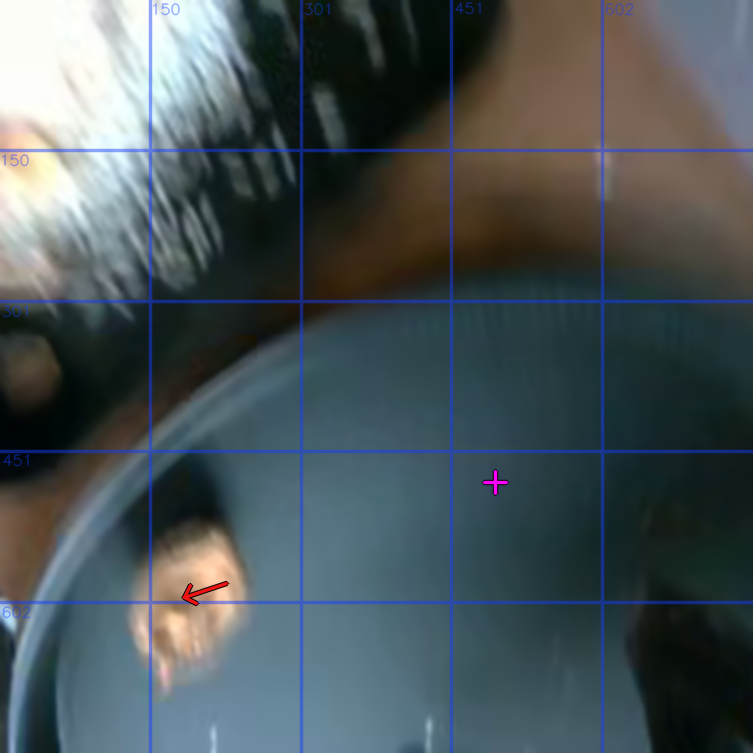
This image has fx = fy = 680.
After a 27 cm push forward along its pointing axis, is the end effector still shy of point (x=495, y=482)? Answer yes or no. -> no
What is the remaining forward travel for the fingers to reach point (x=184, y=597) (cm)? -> 10.7 cm
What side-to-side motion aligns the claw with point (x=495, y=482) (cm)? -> right 6.3 cm
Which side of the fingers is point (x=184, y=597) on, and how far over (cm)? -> left 4.9 cm
